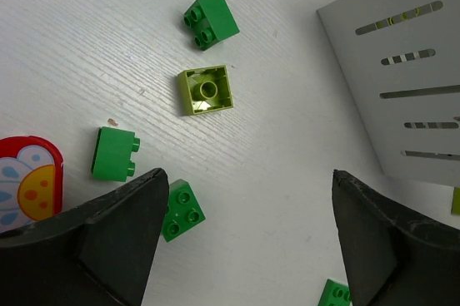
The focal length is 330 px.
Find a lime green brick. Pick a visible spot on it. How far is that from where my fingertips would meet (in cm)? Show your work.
Where the fingertips would meet: pixel (248, 177), depth ~ 14.9 cm
Lime green brick: pixel (204, 86), depth ~ 24.6 cm
Ahead = object depth - fingertip depth = 24.6 - 14.9 = 9.7 cm
Right of the fingertips ~ -3.7 cm
Down from the fingertips ~ -5.7 cm
Distance = sqrt(ahead**2 + right**2 + down**2) = sqrt(9.7**2 + (-3.7)**2 + (-5.7)**2) = 11.8 cm
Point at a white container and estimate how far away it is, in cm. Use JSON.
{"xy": [432, 41], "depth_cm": 23.4}
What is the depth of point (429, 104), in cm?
26.3
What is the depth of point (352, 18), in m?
0.28
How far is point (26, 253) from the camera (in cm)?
6.0
